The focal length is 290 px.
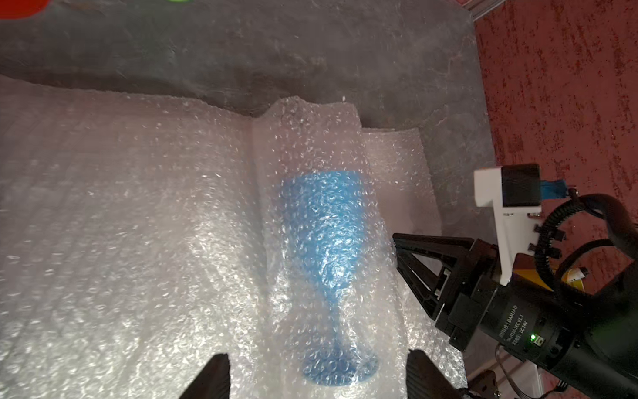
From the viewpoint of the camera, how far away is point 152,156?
236 mm

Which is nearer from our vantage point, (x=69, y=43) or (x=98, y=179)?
(x=98, y=179)

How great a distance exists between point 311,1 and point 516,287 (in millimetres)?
409

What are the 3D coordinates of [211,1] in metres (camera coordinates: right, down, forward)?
(-0.119, -0.206, 0.326)

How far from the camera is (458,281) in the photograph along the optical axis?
248mm

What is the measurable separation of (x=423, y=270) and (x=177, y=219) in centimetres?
22.9

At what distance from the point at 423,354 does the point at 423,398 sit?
0.012 m

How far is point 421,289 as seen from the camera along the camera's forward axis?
27.9 cm

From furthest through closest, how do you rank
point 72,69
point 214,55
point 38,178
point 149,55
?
point 214,55, point 149,55, point 72,69, point 38,178

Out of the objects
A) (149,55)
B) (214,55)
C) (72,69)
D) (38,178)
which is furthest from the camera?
(214,55)

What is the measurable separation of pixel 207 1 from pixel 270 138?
18.3 centimetres

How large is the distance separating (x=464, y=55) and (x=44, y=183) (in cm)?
75.3

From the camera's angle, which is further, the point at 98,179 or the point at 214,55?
the point at 214,55

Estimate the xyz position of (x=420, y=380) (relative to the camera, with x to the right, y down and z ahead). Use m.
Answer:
(0.029, 0.048, 0.083)

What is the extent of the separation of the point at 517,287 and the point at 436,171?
12.61 inches

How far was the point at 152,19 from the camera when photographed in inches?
11.30

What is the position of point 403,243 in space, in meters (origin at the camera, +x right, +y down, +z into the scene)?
(0.085, 0.041, 0.294)

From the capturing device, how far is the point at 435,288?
0.889ft

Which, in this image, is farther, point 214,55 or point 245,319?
point 214,55

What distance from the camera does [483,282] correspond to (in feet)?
0.749

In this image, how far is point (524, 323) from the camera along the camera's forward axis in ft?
0.750

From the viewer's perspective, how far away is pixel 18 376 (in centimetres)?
17.6

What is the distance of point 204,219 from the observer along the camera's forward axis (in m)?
0.260
